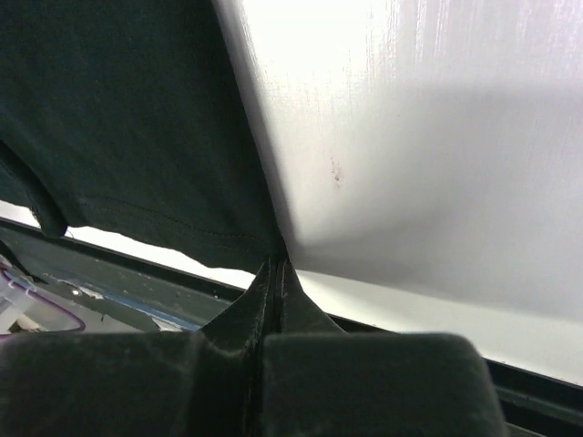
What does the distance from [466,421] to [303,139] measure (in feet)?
0.273

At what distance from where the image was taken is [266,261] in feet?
0.464

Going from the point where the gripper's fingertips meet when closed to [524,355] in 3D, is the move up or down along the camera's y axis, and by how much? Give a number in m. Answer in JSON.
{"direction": "down", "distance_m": 0.030}

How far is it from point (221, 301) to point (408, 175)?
0.141 metres

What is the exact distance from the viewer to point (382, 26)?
0.072 metres

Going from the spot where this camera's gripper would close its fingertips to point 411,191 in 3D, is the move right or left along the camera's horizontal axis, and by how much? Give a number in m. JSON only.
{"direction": "right", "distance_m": 0.038}

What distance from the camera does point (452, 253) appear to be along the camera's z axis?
0.109 metres

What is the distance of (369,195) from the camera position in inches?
4.18

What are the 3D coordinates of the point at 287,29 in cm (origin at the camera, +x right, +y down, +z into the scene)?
(-0.1, -4.3, 8.0)

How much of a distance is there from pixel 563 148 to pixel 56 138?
0.581 ft

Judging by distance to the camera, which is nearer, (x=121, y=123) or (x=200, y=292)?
(x=121, y=123)

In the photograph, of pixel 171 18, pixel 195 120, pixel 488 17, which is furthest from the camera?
pixel 195 120

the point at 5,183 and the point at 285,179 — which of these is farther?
the point at 5,183

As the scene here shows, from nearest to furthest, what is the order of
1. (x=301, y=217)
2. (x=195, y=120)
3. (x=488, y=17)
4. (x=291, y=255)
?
1. (x=488, y=17)
2. (x=195, y=120)
3. (x=301, y=217)
4. (x=291, y=255)

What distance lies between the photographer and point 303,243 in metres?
0.138

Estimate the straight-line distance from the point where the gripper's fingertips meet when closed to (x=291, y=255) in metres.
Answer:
0.008

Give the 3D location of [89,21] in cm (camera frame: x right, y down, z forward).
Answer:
(-5.5, -5.4, 9.6)

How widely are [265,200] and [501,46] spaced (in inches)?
3.20

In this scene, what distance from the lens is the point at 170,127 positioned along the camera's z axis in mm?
113

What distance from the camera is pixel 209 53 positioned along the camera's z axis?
9.0cm

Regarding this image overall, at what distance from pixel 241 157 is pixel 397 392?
93 mm

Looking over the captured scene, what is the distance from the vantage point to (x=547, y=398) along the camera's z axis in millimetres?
144

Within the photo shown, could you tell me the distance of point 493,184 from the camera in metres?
0.086

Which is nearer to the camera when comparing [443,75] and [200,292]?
[443,75]

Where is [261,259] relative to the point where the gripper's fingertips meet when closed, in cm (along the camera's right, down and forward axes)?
(-0.7, -0.3, 0.1)

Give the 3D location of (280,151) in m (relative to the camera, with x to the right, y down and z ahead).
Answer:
(-0.004, -0.021, 0.109)

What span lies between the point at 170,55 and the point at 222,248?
3.35 inches
